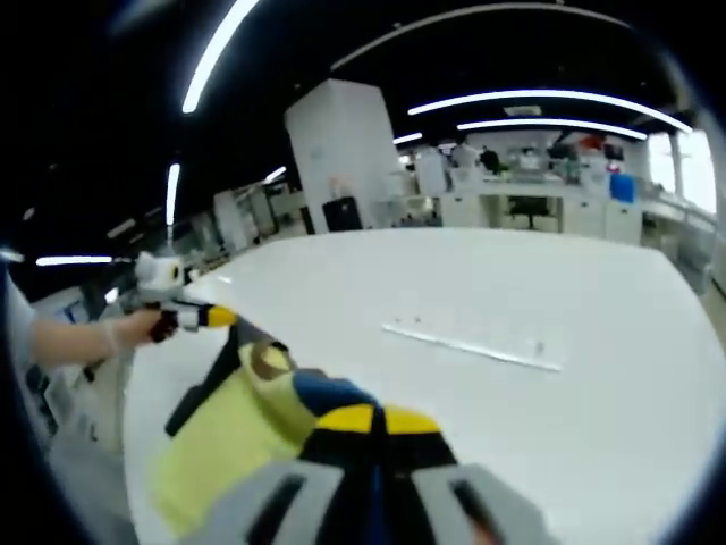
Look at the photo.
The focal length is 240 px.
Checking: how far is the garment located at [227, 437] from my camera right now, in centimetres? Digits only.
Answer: 21.0
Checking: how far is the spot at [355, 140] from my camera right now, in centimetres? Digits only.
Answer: 248.7
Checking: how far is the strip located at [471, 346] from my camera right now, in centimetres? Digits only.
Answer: 30.7
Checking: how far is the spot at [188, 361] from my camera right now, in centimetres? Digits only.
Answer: 42.3
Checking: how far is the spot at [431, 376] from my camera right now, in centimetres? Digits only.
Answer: 28.1
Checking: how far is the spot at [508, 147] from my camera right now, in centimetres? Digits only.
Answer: 460.2
